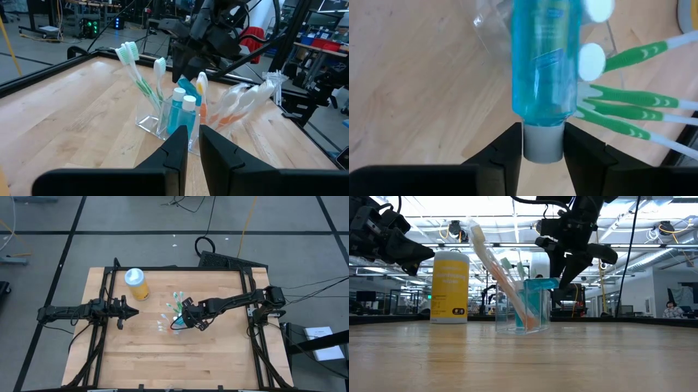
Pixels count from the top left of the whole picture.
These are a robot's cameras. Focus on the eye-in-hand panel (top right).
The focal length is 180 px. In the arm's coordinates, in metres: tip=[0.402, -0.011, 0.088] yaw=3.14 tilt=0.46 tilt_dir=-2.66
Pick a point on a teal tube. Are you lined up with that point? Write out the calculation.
Teal tube: at (544, 59)
Going straight down, the gripper lands at: (541, 128)
Error right in the picture ≈ -0.007 m
Error up in the picture ≈ 0.041 m
Picture right, in the arm's axes = (cos(yaw), sin(yaw)) = (cos(3.14), sin(3.14)) = (-1.000, 0.002)
Picture up, in the arm's axes = (-sin(yaw), cos(yaw)) = (-0.002, -1.000)
Move = error right · picture right + error up · picture up = -0.007 · (-1.000, 0.002) + 0.041 · (-0.002, -1.000) = (0.007, -0.041) m
Goal = tip + move = (0.402, -0.011) + (0.007, -0.041) = (0.409, -0.052) m
Length of the move = √(0.007² + (-0.041)²) = 0.042 m
Lined up (within 0.02 m)? 0.042 ≥ 0.02, so no
